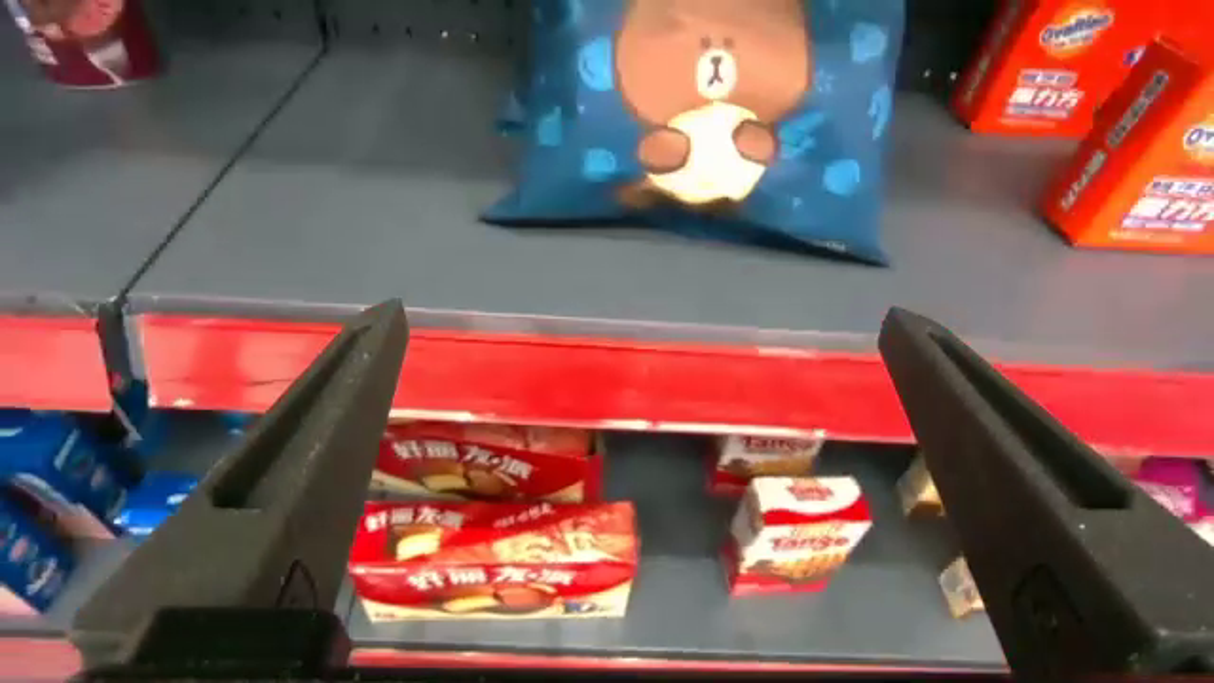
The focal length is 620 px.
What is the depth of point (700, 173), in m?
0.280
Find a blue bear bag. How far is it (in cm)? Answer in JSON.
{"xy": [702, 107], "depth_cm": 26.7}
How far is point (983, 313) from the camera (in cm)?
30.1
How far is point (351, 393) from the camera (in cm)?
9.8
